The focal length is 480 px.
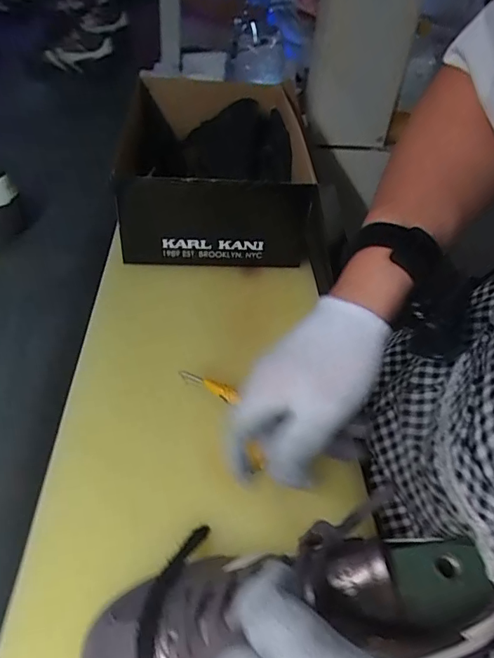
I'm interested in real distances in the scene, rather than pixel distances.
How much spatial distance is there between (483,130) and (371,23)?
690mm

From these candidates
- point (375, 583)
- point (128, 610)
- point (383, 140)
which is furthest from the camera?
point (383, 140)

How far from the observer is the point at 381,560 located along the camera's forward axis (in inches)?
10.20

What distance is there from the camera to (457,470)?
0.27 metres

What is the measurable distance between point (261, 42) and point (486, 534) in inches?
31.36

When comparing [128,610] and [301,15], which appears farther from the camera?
[301,15]

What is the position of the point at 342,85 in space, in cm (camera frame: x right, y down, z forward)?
(19.5, -49.6, 97.3)

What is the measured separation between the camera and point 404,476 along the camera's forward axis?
363 millimetres

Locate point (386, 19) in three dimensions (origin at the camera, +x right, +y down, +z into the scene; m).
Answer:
(0.264, -0.587, 0.906)

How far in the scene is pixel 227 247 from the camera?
599 millimetres

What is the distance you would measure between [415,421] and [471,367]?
6.7 cm

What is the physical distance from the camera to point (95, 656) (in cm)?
27.4

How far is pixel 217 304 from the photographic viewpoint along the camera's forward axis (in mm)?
654

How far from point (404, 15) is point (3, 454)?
39.88 inches

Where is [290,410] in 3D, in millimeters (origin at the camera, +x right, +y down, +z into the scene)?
(28, 52, 304)

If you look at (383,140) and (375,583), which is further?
(383,140)

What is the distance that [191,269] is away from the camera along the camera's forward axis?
2.033 feet

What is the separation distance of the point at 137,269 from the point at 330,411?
396mm

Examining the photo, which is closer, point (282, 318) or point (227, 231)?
point (227, 231)

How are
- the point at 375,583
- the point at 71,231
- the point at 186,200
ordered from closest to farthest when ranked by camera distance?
the point at 375,583
the point at 186,200
the point at 71,231

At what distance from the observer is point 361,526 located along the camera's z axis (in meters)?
0.33

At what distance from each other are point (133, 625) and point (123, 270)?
423mm

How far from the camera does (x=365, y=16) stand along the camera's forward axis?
0.87m
